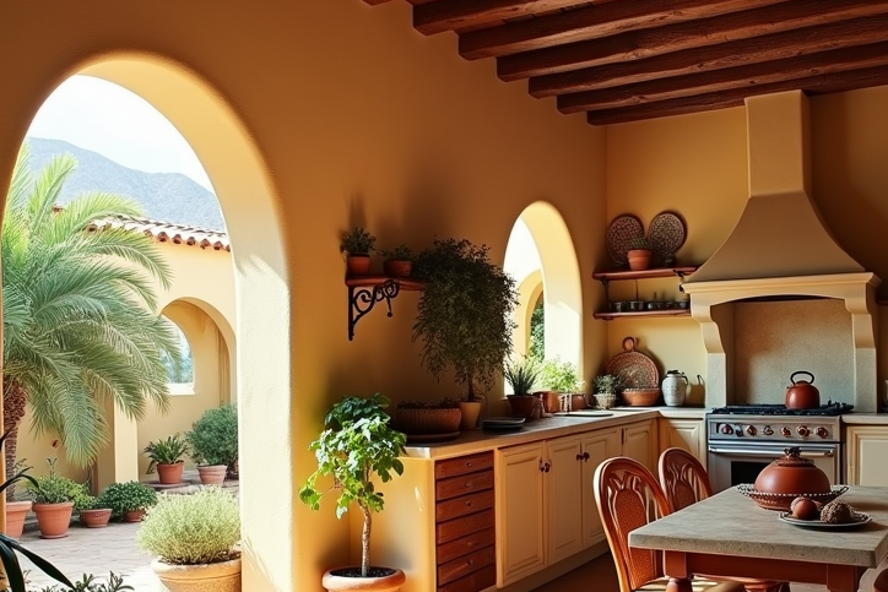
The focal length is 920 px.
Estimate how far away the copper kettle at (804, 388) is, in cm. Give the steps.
Opposite edges: (801, 370), (801, 410)
Actual size ≈ 30.0 cm
Apparent size = 410 - 370 = 40 px
Depth = focal length · actual size / apparent size = 920 · 30.0 / 40 = 690.0 cm
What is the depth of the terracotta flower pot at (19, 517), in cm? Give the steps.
Opposite edges: (18, 500), (18, 539)
Actual size ≈ 34.2 cm
Apparent size = 539 - 500 = 39 px
Depth = focal length · actual size / apparent size = 920 · 34.2 / 39 = 806.8 cm
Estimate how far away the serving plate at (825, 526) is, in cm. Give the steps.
Opposite edges: (781, 522), (871, 519)
Actual size ≈ 32.4 cm
Apparent size = √((871 - 781)² + (522 - 519)²) = 90 px
Depth = focal length · actual size / apparent size = 920 · 32.4 / 90 = 331.2 cm
